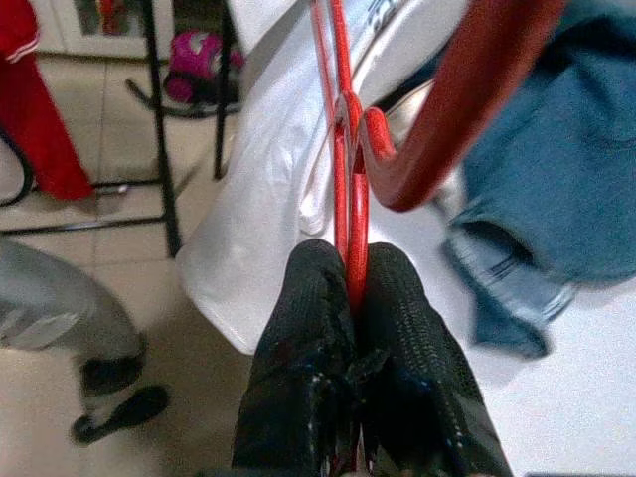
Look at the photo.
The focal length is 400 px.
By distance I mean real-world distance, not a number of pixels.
The distance of point (558, 216) from point (125, 463) is about 34.6in.
Measured in 3D, the distance from point (109, 217) to point (249, 46) is 28.8in.
Point (249, 46) has a depth from the camera of 17.9in.
Checking point (125, 463) against point (373, 253), the farther from the camera turns out to be point (125, 463).
In the comparison between point (109, 217) and point (550, 317), the closer to the camera is point (550, 317).
